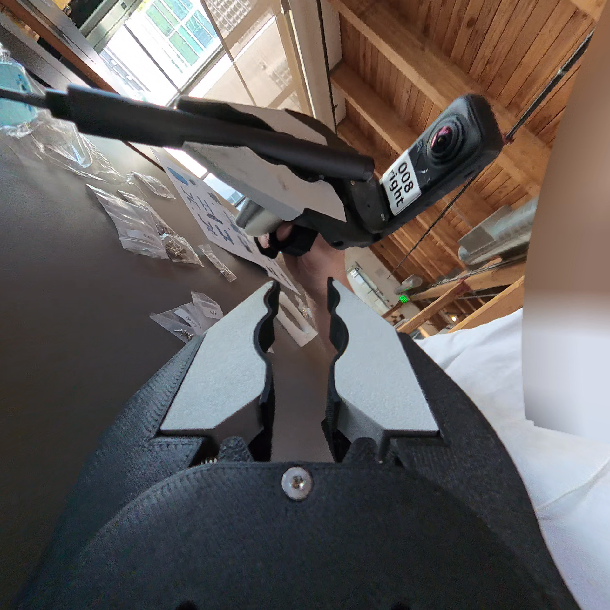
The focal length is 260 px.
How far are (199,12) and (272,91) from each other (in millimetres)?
1258

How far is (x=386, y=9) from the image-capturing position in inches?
106.96

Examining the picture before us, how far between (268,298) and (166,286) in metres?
0.147

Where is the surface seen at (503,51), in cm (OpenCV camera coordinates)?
(166.0, -211.9, 213.7)

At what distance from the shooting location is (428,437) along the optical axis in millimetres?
62

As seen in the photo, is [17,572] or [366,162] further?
[366,162]

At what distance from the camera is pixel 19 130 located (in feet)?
0.630

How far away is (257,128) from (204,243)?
27.3 centimetres

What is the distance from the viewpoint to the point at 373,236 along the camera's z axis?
20.0cm

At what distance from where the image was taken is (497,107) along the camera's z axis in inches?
99.80

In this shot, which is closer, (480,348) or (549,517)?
(549,517)

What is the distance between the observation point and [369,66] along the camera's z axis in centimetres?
364.9

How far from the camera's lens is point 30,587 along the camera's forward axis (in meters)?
0.069

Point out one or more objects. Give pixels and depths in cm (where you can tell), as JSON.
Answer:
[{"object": "white printed sheet", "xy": [204, 204]}, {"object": "table", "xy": [66, 313], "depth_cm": 12.9}]

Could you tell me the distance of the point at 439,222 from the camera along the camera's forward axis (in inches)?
178.48

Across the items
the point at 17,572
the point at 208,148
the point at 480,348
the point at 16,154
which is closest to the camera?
the point at 17,572

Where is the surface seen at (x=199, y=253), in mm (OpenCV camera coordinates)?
(-140, -68, 339)

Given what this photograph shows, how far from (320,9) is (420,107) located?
5.310 ft
